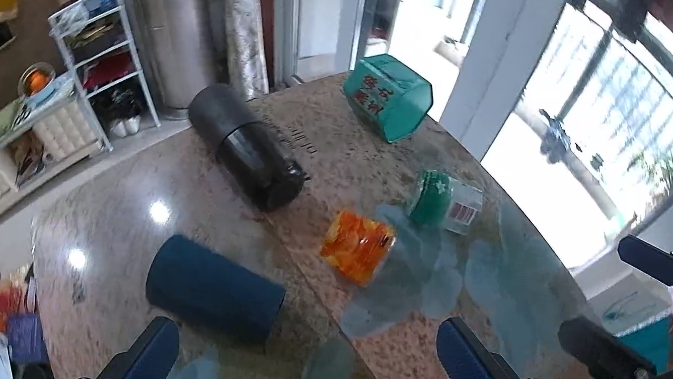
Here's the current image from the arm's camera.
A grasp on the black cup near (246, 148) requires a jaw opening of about 6.8 cm.
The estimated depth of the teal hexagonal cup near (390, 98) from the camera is 36.1 cm.
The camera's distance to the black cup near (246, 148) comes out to 31.9 cm.
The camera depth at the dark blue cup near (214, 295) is 24.4 cm.
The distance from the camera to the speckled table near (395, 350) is 29.0 cm.
